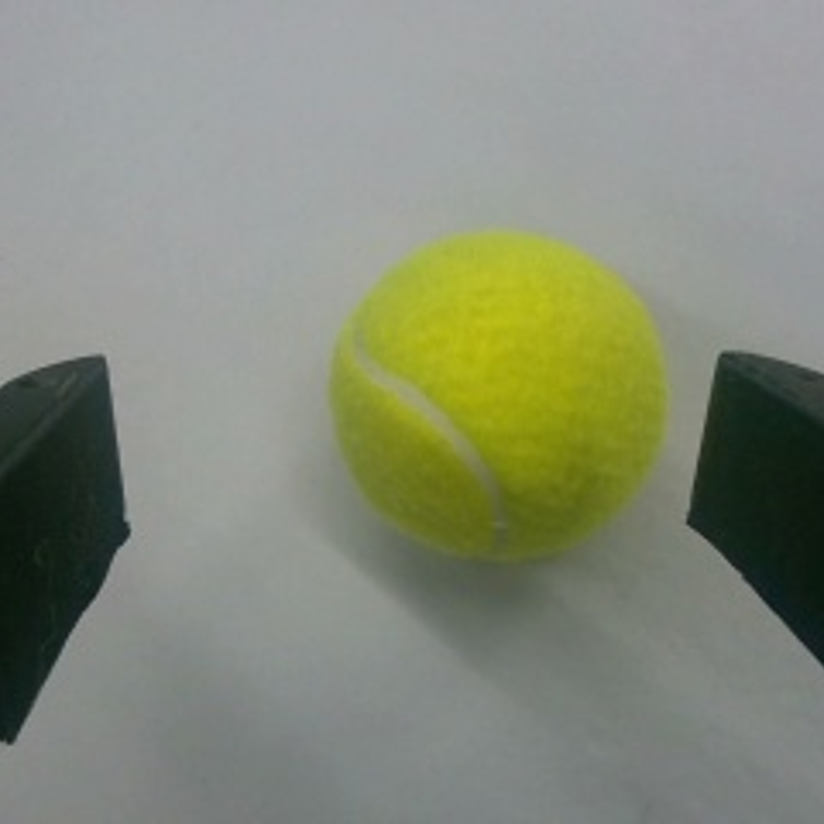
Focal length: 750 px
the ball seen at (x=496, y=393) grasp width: 2.3 inches
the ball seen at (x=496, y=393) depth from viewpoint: 4.8 inches
